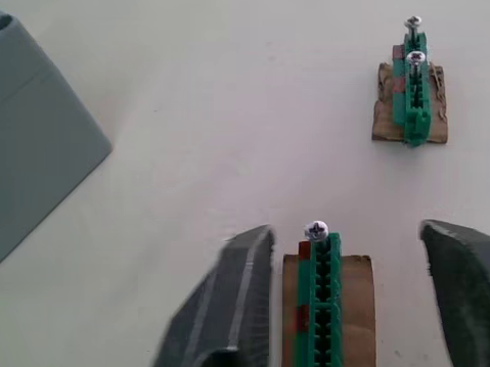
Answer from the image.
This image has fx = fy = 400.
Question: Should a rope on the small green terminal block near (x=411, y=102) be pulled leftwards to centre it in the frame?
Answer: yes

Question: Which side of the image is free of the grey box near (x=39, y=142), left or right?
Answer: right

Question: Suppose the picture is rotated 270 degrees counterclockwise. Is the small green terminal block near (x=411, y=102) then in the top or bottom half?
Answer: bottom

